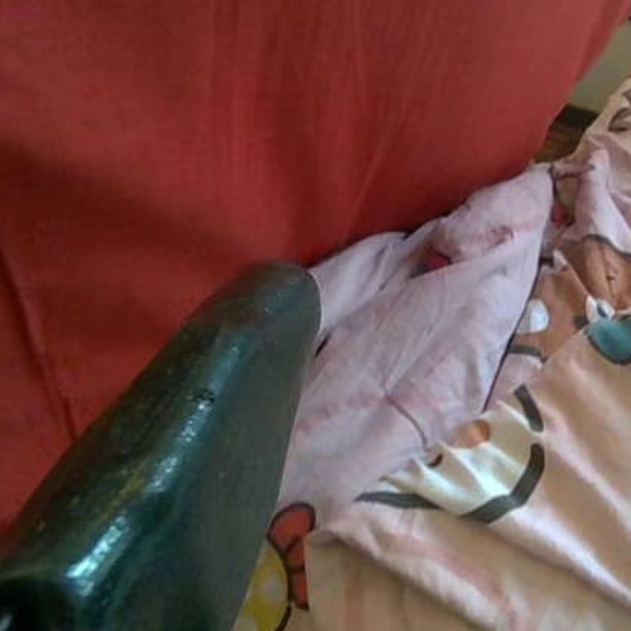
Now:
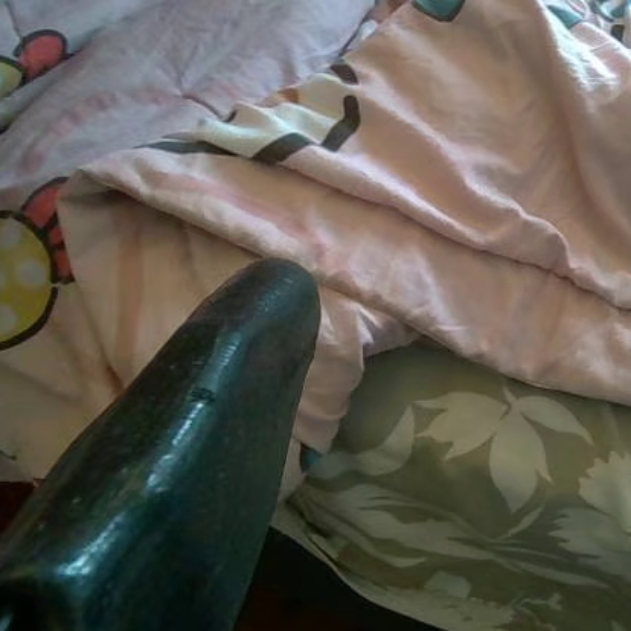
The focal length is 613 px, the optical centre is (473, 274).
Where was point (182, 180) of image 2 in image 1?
[405, 542]
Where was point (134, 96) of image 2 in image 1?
[351, 402]
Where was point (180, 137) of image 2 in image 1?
[398, 485]
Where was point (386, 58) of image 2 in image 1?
[567, 400]
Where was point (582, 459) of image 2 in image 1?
out of view
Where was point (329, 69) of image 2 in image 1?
[516, 398]
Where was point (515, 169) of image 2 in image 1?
out of view
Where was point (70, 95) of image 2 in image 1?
[305, 409]
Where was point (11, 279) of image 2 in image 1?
[255, 592]
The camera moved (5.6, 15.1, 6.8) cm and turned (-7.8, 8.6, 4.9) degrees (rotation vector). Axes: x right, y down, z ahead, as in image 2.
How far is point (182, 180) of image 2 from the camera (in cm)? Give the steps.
Match in image 1: (405, 542)
Lens distortion: small
Without the rotation = (405, 542) rotated by (7.8, -8.6, -4.9) degrees = (335, 461)
Shift in y = 461 − 180 = 281 px
Pixels from centre = 461 − 274 = 187 px
Depth = (focal length × move down − pixels from centre × move ahead) ÷ shift = (613 × 15.1 − 187 × 6.8) ÷ 281 = (9256.3 − 1271.6) ÷ 281 = 7984.7 ÷ 281 = 28.4 cm
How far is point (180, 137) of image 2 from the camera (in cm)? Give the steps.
Match in image 1: (398, 485)
Lens distortion: small
Without the rotation = (398, 485) rotated by (7.8, -8.6, -4.9) degrees = (322, 409)
Shift in y = 409 − 137 = 272 px
Pixels from centre = 409 − 274 = 135 px
Depth = (focal length × move down − pixels from centre × move ahead) ÷ shift = (613 × 15.1 − 135 × 6.8) ÷ 272 = (9256.3 − 918) ÷ 272 = 8338.3 ÷ 272 = 30.7 cm
